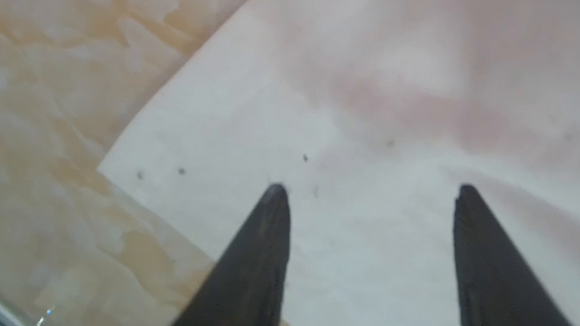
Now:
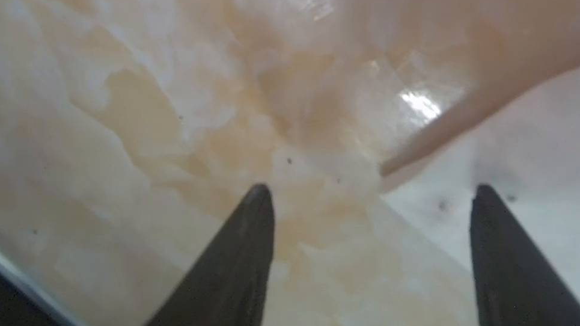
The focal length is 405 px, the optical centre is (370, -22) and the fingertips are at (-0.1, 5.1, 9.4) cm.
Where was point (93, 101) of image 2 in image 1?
[113, 247]
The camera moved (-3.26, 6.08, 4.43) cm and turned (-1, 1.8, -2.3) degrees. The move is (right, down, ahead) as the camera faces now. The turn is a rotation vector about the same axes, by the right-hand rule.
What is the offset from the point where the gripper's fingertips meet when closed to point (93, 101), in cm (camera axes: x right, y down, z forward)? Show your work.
Same point in image 1: (113, 247)
Lens distortion: small, but non-square pixels can throw off triangulation
Depth ≈ 11.6 cm
Right of the camera ≈ -8.0 cm
Down from the camera ≈ 3.3 cm
Offset = (right, down, depth) − fingertips = (-8.0, 3.3, 11.6) − (-0.1, 5.1, 9.4) = (-7.9, -1.8, 2.2) cm
Between the fingers? no
